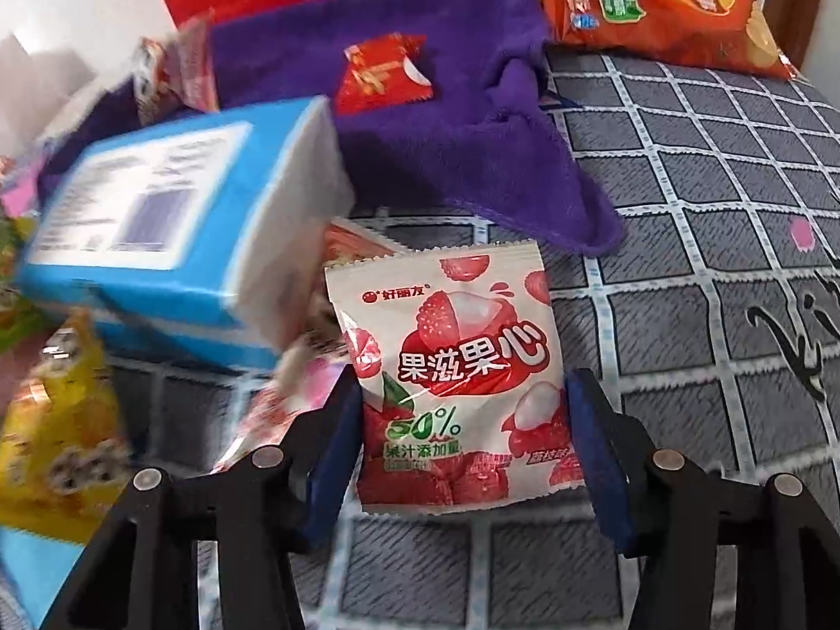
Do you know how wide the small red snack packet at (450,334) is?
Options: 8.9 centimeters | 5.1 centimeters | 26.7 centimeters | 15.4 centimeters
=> 5.1 centimeters
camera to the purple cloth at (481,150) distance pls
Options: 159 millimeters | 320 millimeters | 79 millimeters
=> 159 millimeters
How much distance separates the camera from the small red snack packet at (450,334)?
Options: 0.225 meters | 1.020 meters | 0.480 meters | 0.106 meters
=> 0.106 meters
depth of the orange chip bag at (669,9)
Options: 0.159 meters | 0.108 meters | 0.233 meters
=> 0.233 meters
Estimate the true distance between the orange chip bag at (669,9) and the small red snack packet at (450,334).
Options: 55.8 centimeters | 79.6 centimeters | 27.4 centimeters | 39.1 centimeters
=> 27.4 centimeters
